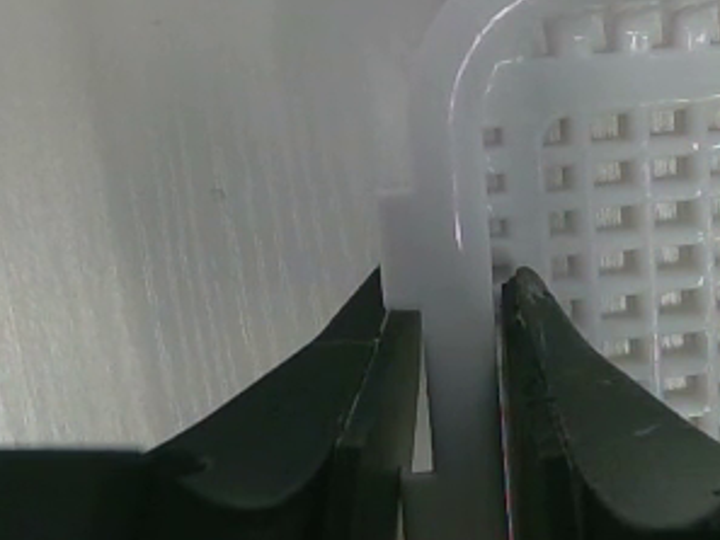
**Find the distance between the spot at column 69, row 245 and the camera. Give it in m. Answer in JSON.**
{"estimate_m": 0.153}

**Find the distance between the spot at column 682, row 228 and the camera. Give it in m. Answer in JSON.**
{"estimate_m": 0.151}

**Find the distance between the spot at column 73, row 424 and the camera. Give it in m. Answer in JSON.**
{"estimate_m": 0.159}

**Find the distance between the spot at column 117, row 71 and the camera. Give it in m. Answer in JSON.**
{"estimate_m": 0.148}

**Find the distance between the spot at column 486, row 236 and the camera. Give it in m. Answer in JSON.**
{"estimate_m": 0.135}

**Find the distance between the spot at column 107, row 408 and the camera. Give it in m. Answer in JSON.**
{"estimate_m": 0.159}

